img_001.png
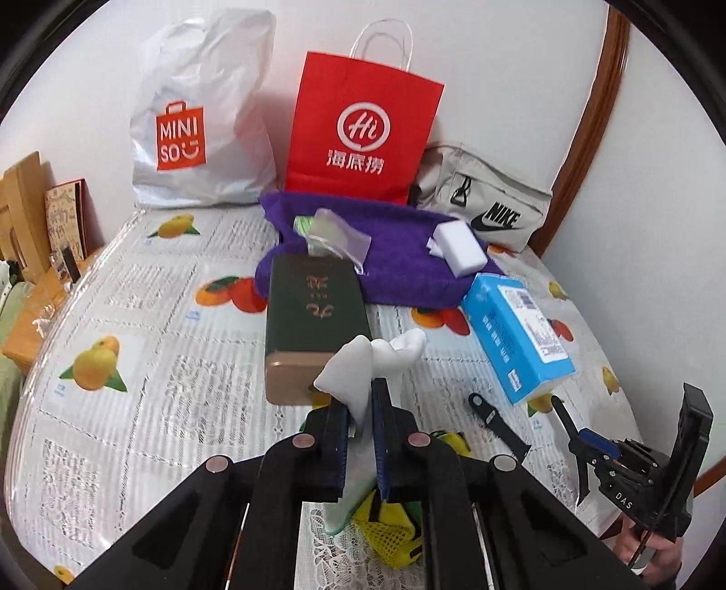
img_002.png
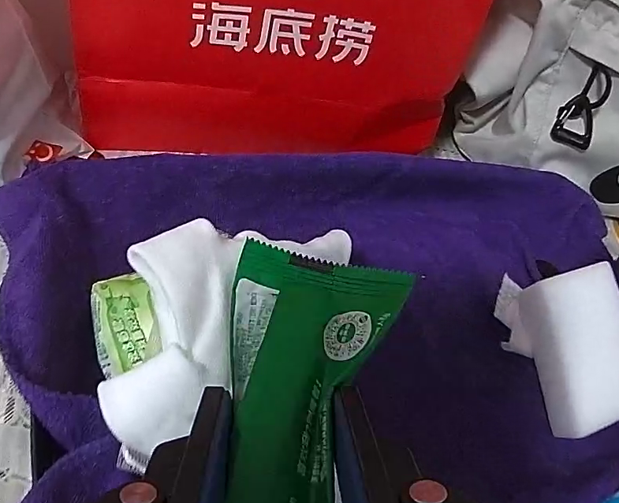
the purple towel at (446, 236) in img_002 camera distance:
29 centimeters
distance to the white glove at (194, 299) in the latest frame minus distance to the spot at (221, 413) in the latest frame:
4 centimeters
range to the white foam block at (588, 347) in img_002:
20 centimeters
